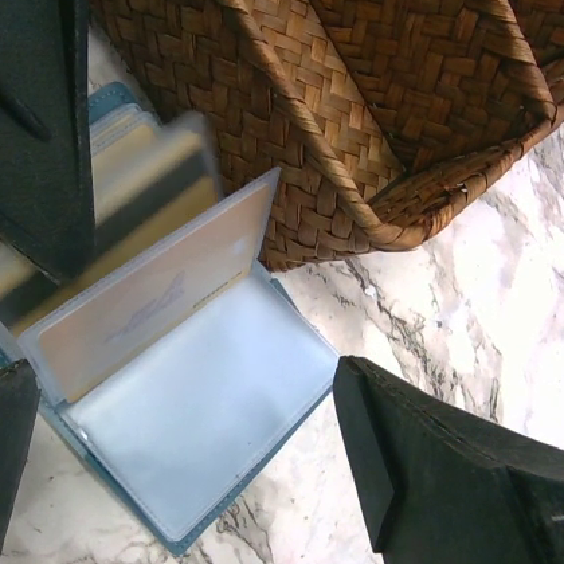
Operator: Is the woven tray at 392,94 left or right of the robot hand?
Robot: right
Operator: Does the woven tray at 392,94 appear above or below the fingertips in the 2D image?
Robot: above
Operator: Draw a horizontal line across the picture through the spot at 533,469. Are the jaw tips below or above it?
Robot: above
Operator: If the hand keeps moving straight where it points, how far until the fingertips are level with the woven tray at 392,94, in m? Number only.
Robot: 0.15
